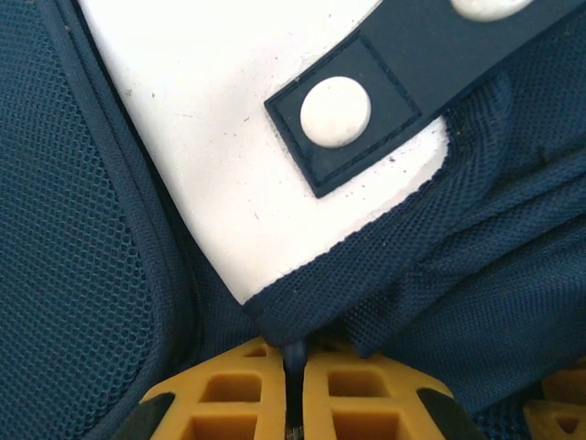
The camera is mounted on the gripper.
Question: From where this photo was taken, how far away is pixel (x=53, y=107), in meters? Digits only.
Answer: 0.092

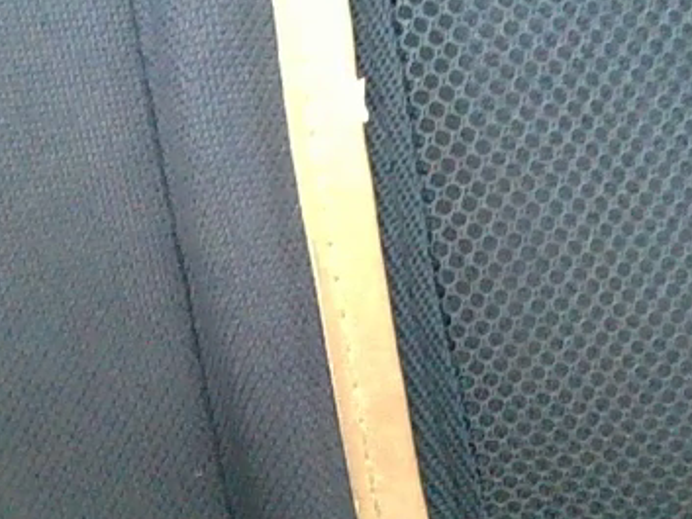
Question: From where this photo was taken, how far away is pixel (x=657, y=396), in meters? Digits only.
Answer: 0.098

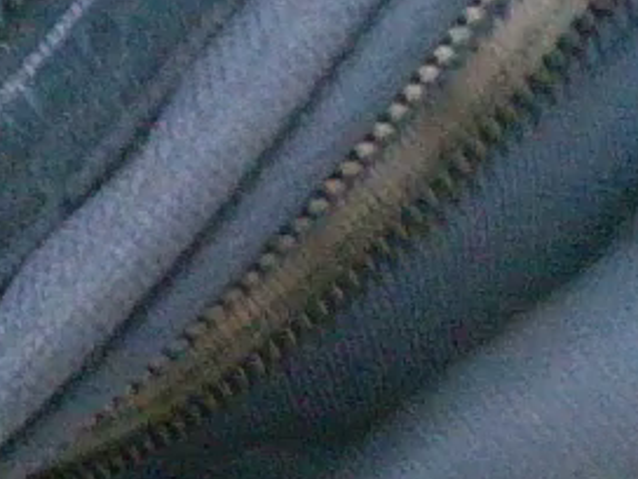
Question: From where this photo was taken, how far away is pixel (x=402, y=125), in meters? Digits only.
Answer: 0.079

